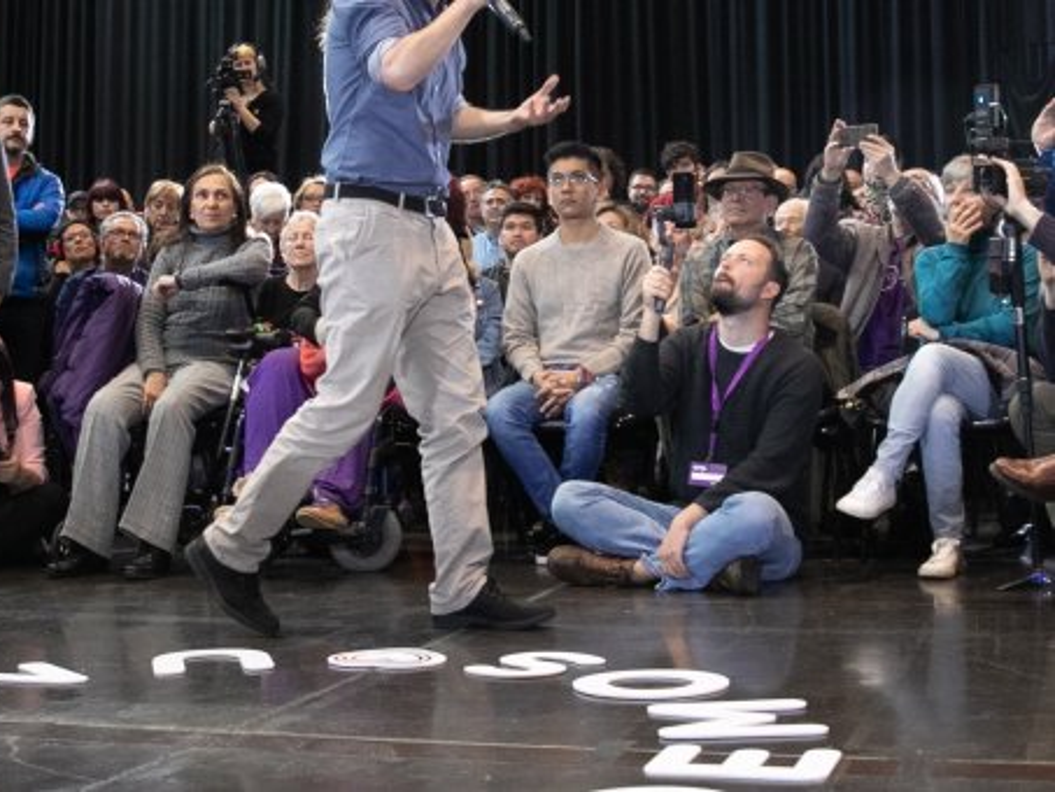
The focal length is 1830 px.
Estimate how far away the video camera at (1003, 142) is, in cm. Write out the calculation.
Endpoints: (976, 85), (1039, 201)
Actual span ≈ 32.6 cm
Span in pixels = √((1039 - 976)² + (201 - 85)²) = 132 px
Distance = focal length × actual span / span in pixels = 1830 × 32.6 / 132 = 452.0 cm
